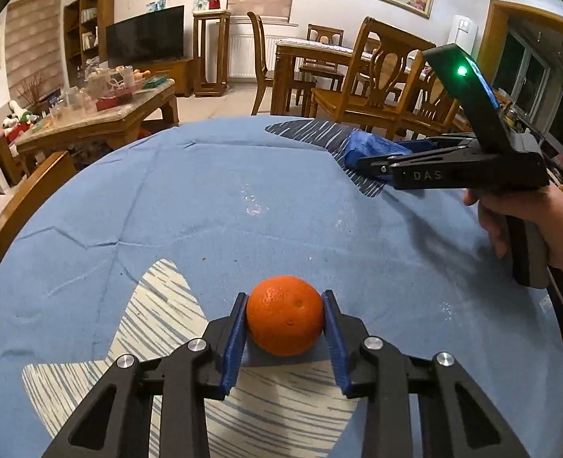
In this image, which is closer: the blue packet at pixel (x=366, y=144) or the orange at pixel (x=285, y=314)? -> The orange
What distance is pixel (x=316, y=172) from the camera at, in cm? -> ~21.8 centimetres
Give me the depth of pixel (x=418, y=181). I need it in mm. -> ~160 millimetres
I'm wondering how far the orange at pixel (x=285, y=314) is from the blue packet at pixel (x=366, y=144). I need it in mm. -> ~194 millimetres
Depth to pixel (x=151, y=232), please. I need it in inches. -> ~5.9 inches
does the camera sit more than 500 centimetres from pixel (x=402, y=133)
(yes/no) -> No
